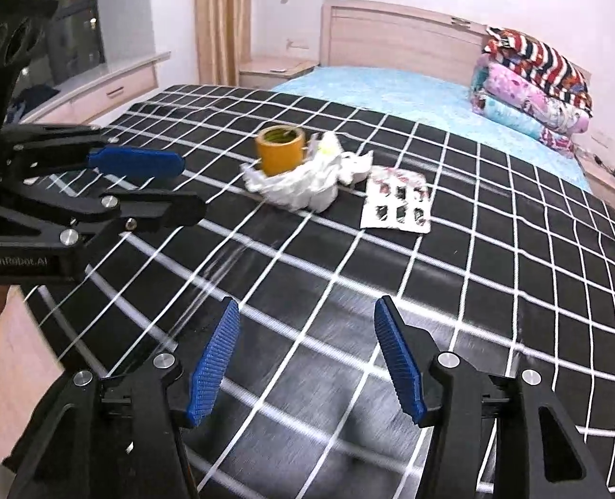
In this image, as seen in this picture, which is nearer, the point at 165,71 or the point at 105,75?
the point at 105,75

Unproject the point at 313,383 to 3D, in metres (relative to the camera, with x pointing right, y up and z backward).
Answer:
(0.003, -0.081, -0.166)

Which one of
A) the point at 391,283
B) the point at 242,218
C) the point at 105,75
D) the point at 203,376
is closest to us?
the point at 203,376

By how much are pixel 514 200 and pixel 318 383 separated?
289 millimetres

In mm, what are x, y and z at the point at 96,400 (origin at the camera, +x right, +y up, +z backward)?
(-57, -42, -57)

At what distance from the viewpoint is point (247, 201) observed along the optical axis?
273 mm

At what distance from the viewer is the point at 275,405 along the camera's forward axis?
156 mm

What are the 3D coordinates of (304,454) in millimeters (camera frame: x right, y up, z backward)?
(-2, -116, -136)

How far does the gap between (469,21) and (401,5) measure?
42.8cm

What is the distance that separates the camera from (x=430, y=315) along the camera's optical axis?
193 millimetres

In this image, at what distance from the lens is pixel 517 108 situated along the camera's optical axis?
103.1cm

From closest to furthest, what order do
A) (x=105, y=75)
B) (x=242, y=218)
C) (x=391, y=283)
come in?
(x=391, y=283) < (x=242, y=218) < (x=105, y=75)

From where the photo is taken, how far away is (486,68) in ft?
3.646

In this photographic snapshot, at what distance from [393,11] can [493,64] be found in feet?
2.504

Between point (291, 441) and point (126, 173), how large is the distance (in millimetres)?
182

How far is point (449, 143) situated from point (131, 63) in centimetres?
170.1

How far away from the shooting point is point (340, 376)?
0.551ft

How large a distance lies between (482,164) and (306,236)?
0.852 ft

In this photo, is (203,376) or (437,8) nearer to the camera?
(203,376)

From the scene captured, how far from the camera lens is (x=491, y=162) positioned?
1.065ft

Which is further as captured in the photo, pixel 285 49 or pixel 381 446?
pixel 285 49

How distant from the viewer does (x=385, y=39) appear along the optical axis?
4.816 feet

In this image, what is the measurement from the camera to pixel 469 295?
20.1cm
